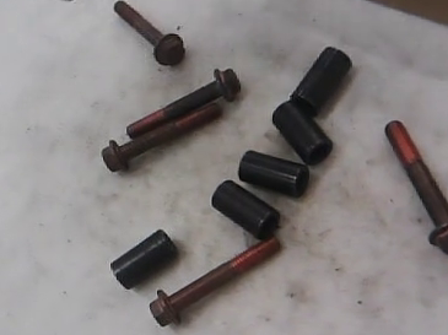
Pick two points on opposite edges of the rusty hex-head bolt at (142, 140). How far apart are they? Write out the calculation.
Actual size ≈ 7.2 cm
Edge pixels: (104, 162), (212, 103)
Size in the image = √((212 - 104)² + (162 - 103)²) = 123 px
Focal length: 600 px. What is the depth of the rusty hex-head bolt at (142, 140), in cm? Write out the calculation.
Distance = focal length × actual size / size in the image = 600 × 7.2 / 123 = 35.1 cm
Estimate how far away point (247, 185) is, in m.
0.332
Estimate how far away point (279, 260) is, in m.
0.310
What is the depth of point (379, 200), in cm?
30.4
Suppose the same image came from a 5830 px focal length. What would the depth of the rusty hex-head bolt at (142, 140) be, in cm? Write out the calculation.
Distance = focal length × actual size / size in the image = 5830 × 7.2 / 123 = 341.3 cm
